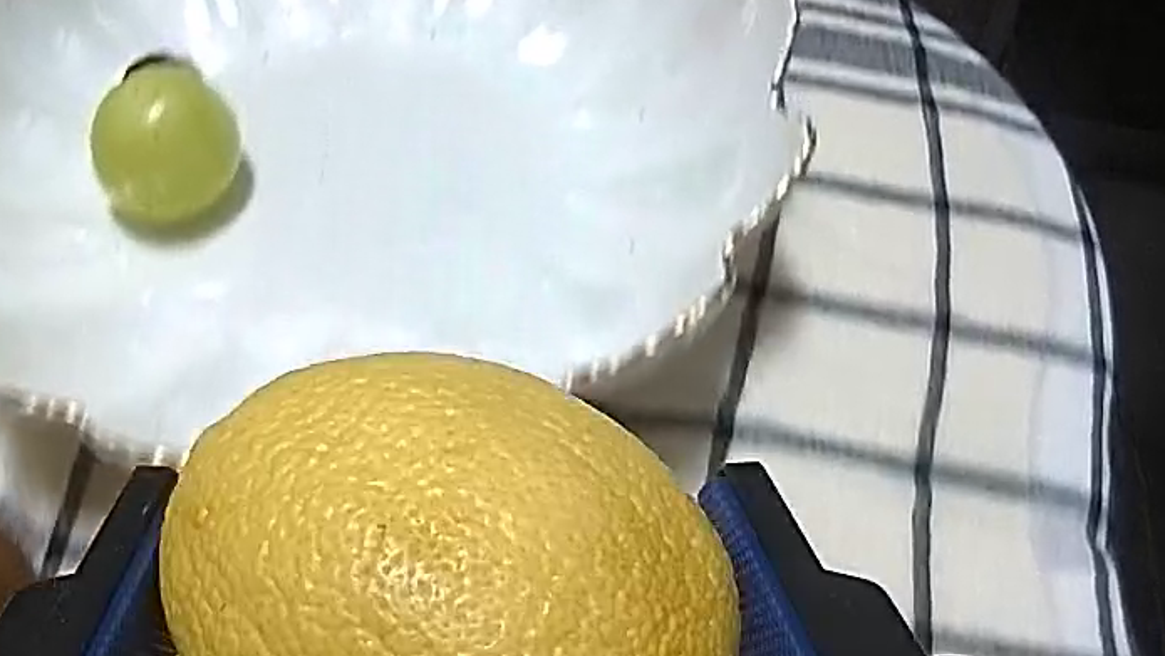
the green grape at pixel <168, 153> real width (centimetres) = 4.7
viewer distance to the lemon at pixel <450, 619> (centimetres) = 8.0
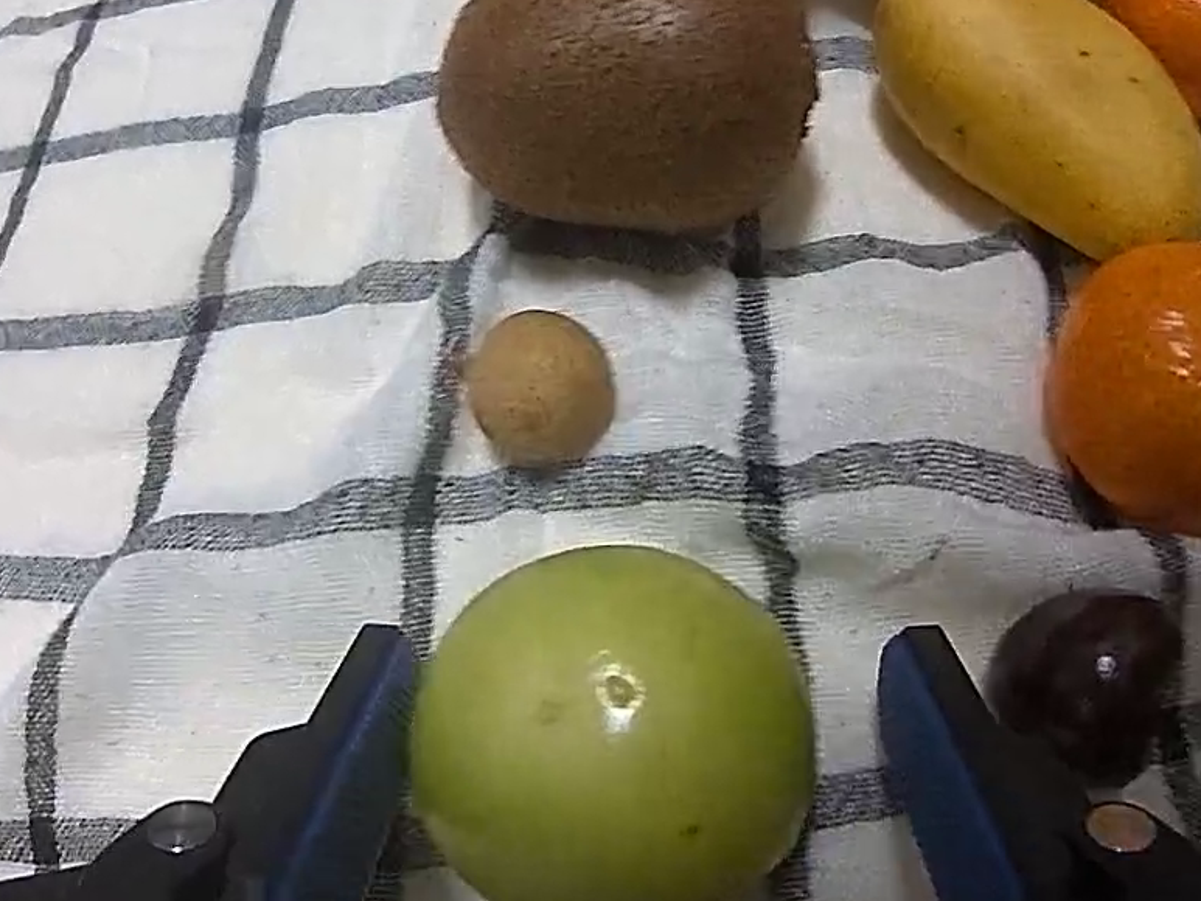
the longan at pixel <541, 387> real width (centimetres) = 2.4
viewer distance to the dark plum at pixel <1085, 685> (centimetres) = 11.1
